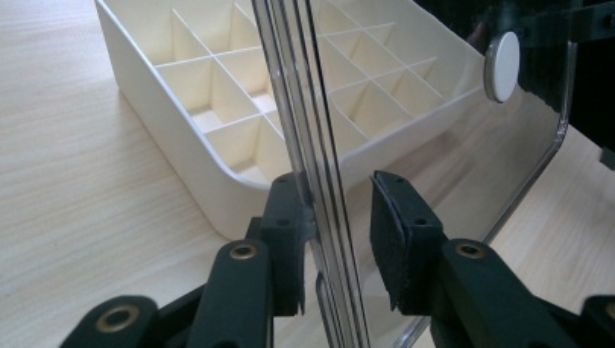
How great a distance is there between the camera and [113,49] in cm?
22.0

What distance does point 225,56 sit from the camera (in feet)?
0.81

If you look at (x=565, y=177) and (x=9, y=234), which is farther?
(x=565, y=177)

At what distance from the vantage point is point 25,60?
9.63 inches

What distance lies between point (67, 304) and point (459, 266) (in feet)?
0.62

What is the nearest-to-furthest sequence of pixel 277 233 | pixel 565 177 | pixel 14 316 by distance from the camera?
pixel 277 233
pixel 14 316
pixel 565 177

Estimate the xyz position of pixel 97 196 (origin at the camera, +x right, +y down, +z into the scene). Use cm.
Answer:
(-13.1, 1.4, 20.2)

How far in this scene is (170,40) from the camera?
27.2 cm

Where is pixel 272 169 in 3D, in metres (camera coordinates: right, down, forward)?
(-0.025, -0.003, 0.236)

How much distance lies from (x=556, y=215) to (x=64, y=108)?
45.6 cm

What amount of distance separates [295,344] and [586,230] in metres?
0.34

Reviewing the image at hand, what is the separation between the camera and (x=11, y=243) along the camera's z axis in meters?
0.17

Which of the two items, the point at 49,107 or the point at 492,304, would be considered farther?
the point at 49,107

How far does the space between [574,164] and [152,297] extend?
1.621 feet

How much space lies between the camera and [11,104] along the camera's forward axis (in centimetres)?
22.0

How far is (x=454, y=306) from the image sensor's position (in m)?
0.06

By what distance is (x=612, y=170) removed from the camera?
1.451 feet

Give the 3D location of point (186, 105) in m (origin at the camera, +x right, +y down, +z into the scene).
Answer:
(-0.095, -0.053, 0.256)

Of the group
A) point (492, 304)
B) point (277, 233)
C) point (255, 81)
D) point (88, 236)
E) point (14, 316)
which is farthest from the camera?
point (255, 81)

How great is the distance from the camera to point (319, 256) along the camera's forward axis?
0.09 m

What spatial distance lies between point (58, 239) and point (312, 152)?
18.0 centimetres

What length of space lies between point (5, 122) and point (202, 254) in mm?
157

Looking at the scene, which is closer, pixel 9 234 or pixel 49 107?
pixel 9 234
